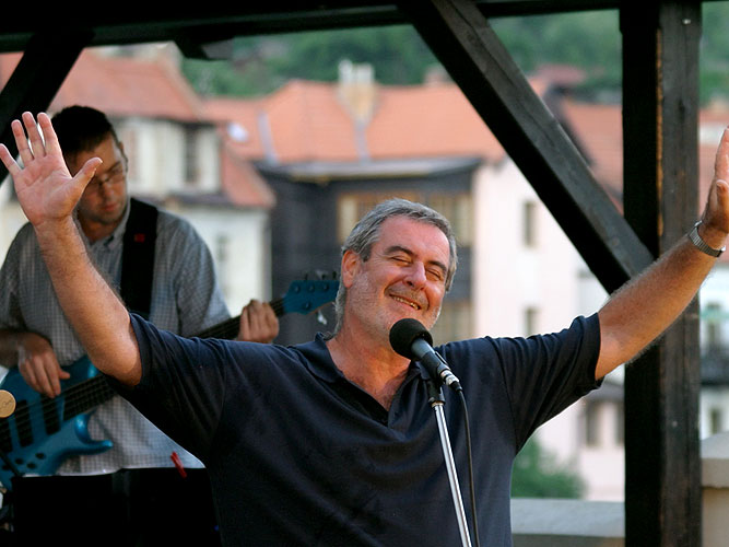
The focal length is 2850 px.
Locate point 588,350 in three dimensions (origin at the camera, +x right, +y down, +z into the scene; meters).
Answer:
(0.50, 0.17, 6.35)

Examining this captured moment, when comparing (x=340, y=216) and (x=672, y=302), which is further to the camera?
(x=340, y=216)

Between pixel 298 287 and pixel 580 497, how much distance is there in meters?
65.2

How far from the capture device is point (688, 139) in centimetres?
835

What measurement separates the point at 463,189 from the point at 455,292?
310cm

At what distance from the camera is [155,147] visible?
6880 centimetres

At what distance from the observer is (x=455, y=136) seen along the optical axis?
2974 inches

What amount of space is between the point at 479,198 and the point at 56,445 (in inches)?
2606

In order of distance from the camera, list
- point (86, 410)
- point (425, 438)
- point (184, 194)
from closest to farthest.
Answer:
point (425, 438) < point (86, 410) < point (184, 194)

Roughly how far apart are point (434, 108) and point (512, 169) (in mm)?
3803

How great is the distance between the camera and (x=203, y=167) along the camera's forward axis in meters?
70.1

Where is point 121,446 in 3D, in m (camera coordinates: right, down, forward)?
(-0.71, 0.51, 8.31)

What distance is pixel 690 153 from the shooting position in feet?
27.4

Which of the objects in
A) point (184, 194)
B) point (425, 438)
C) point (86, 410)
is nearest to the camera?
point (425, 438)

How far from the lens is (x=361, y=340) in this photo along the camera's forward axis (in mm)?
6191

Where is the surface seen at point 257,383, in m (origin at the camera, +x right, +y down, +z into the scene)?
(-0.23, 0.23, 6.00)

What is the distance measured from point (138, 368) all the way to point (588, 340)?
3.91 ft

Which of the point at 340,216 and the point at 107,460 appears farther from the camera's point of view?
the point at 340,216

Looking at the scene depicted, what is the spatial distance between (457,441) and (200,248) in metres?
2.59

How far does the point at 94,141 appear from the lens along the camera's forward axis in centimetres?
807

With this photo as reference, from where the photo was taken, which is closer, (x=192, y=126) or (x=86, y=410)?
(x=86, y=410)

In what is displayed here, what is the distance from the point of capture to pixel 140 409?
5777mm

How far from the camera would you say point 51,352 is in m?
8.17
